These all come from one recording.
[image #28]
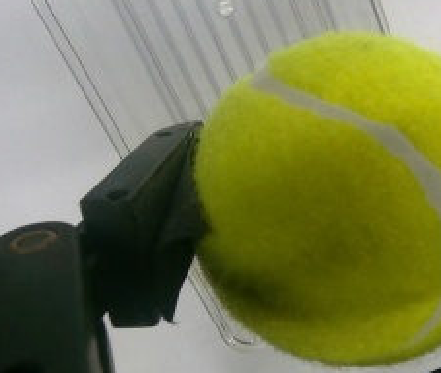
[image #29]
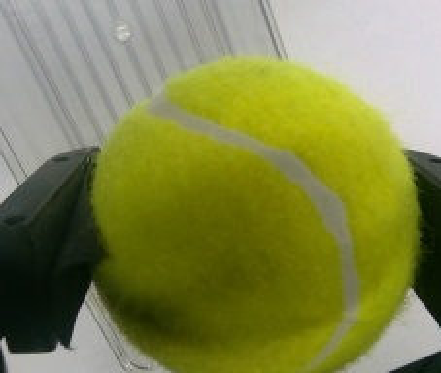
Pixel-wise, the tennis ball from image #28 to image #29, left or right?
left
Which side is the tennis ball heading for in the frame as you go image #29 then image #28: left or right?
right
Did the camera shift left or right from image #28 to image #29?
right
